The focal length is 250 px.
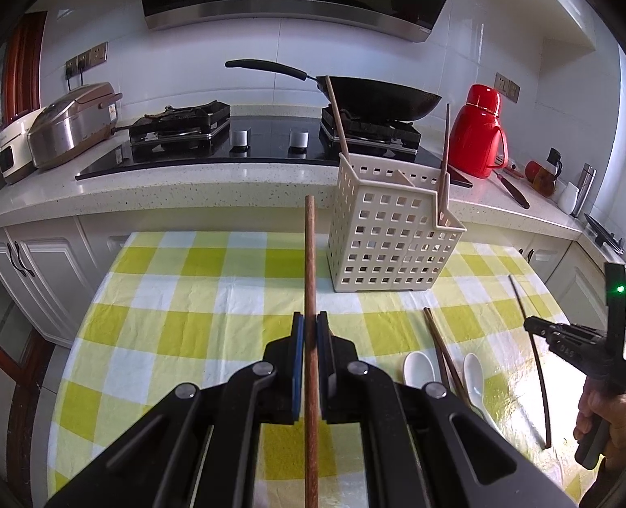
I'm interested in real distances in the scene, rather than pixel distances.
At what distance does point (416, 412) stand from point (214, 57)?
0.961 m

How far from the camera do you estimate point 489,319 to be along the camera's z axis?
11.42 inches

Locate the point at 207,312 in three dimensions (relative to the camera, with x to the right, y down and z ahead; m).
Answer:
(-0.118, 0.065, 0.259)

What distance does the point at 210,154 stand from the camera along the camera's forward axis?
37.6 cm

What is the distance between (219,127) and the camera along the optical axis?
50.3 centimetres

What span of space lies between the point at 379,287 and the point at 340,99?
0.410m

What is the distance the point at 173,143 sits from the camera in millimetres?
437

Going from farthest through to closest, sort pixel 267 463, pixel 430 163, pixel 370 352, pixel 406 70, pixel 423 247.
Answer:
pixel 406 70, pixel 430 163, pixel 423 247, pixel 370 352, pixel 267 463

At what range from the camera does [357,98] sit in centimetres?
43.6

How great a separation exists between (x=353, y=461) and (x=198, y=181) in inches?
14.13

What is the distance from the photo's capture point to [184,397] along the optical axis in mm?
61

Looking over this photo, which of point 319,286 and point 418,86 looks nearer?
point 319,286

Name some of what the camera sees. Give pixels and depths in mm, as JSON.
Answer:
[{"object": "round wooden chopstick", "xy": [310, 267], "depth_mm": 154}, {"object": "perforated plastic basket", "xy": [386, 243], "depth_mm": 260}]

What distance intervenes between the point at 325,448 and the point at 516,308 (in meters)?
0.368

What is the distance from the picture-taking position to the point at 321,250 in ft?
1.198

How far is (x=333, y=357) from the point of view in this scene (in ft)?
0.284

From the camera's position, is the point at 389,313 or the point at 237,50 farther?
the point at 237,50

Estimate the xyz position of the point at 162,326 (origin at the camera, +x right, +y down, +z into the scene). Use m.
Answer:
(-0.166, 0.079, 0.233)
